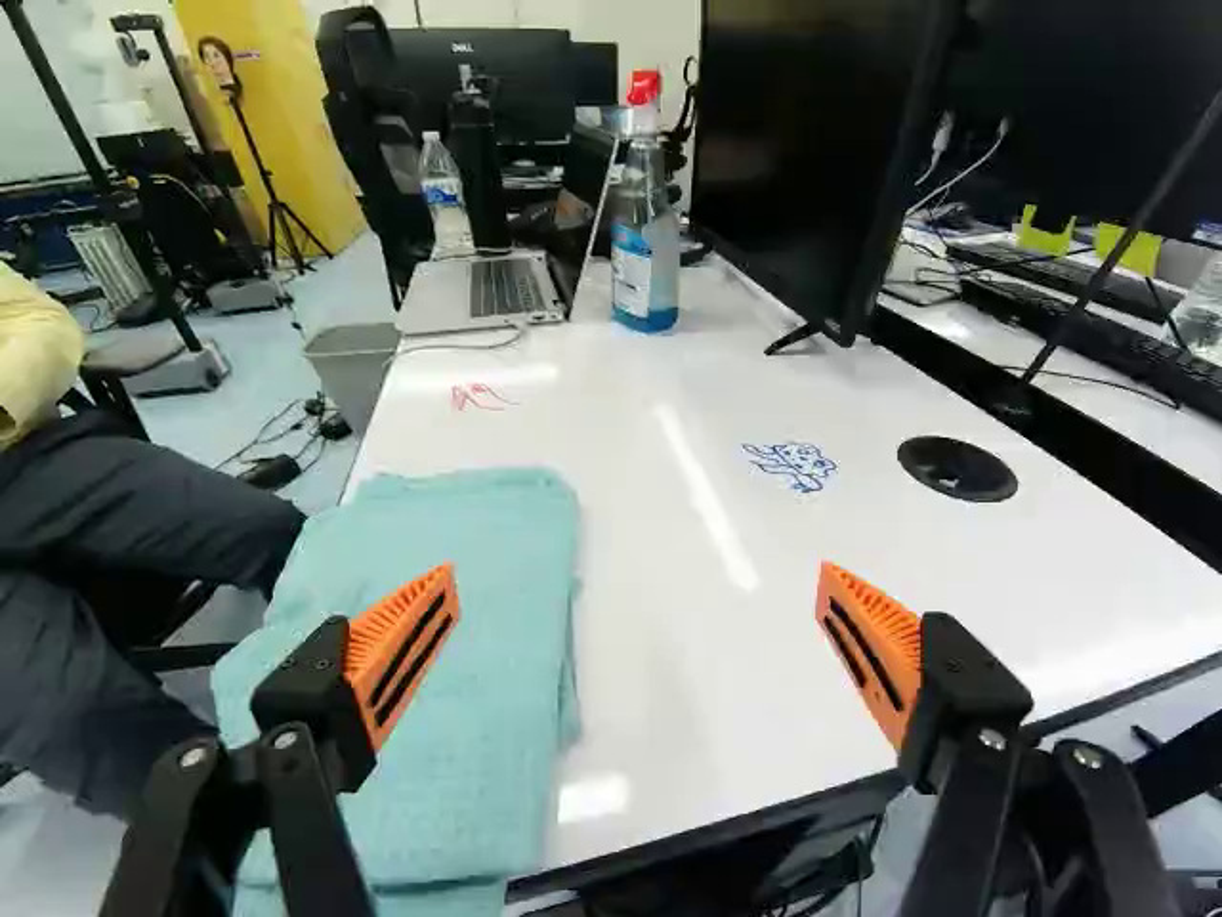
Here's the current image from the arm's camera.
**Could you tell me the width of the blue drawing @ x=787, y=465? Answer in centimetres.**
7.2 cm.

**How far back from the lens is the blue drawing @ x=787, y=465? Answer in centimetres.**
39.1 cm.

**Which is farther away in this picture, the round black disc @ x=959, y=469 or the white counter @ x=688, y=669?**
The round black disc.

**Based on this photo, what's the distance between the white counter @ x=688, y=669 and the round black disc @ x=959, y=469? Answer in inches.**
11.9 in.

